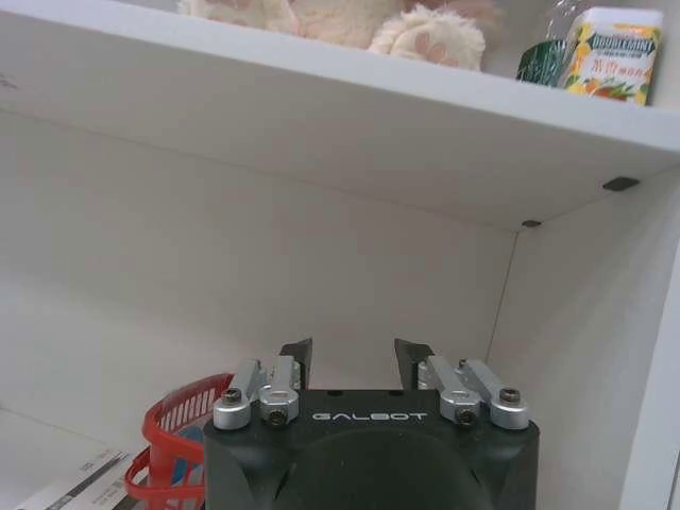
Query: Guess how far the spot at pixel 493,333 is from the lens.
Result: Its depth is about 40.9 centimeters.
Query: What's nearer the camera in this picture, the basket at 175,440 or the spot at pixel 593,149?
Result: That's the spot at pixel 593,149.
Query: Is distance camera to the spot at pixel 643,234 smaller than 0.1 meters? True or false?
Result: false
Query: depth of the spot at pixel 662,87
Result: Estimated at 22.3 centimeters.
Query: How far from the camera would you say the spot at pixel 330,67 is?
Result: Depth: 20.0 centimeters.
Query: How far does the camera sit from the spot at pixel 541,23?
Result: Roughly 30.1 centimeters.
